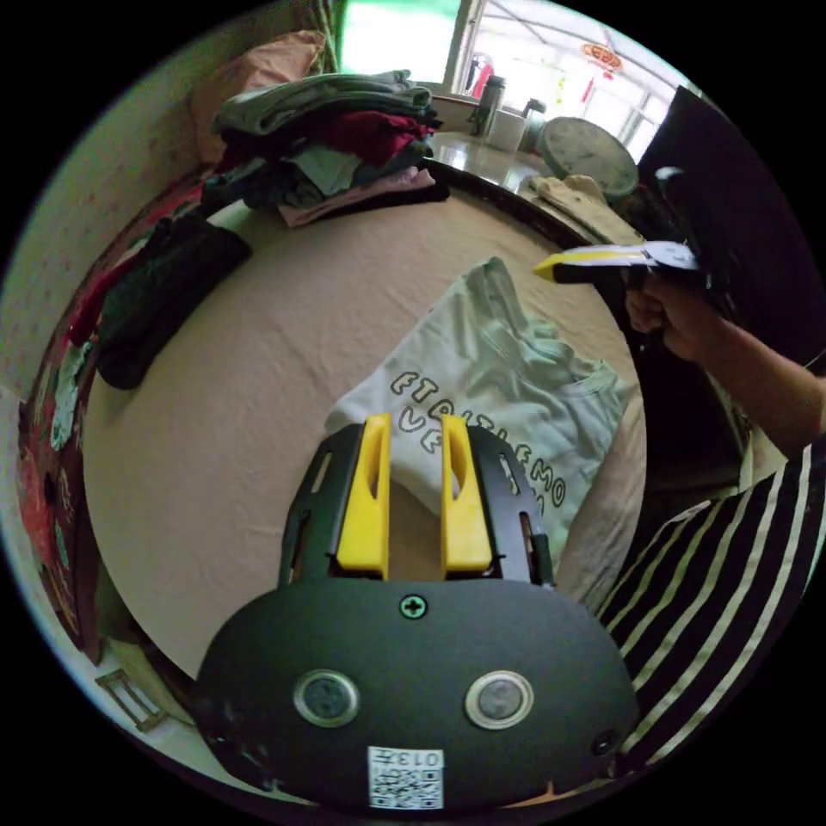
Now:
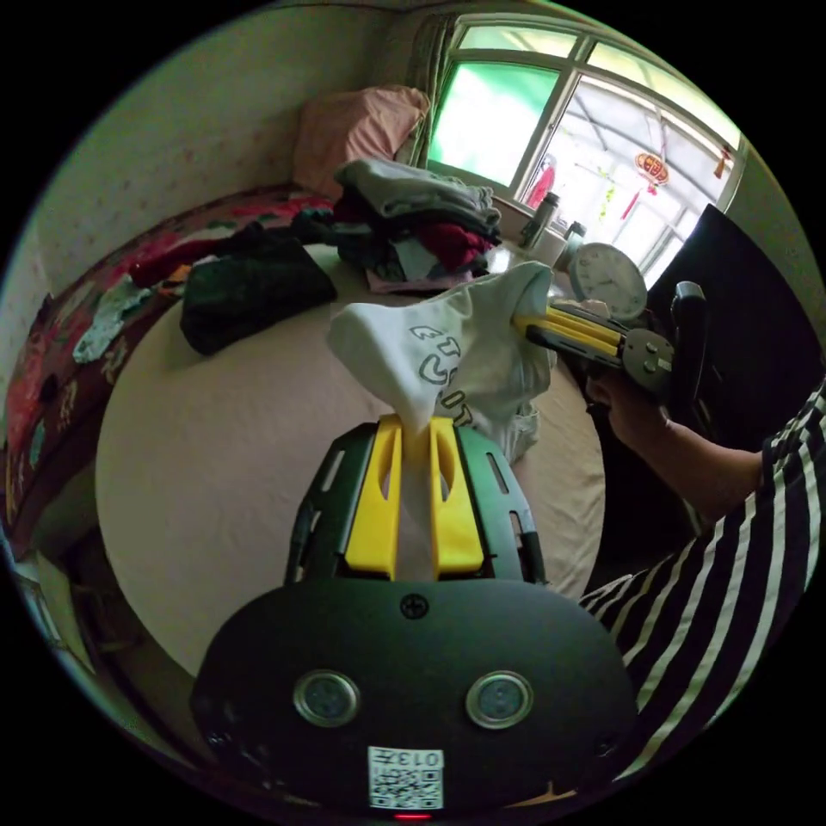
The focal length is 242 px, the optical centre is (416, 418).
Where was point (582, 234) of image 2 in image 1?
[543, 111]
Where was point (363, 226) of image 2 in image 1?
[255, 161]
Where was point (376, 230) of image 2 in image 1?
[268, 156]
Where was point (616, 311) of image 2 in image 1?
[607, 186]
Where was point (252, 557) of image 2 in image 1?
[240, 602]
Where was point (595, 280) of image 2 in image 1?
[573, 155]
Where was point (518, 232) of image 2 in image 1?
[465, 121]
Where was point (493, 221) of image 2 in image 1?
[423, 100]
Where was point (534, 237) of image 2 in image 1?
[487, 122]
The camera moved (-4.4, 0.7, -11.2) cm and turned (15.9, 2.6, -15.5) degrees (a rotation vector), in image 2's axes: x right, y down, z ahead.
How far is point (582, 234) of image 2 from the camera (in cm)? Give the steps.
Match in image 1: (543, 111)
Lens distortion: too large to triangulate
Depth by eye ≈ 65.3 cm
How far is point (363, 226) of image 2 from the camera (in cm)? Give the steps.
Match in image 1: (255, 161)
Lens distortion: too large to triangulate
Depth by eye ≈ 39.3 cm
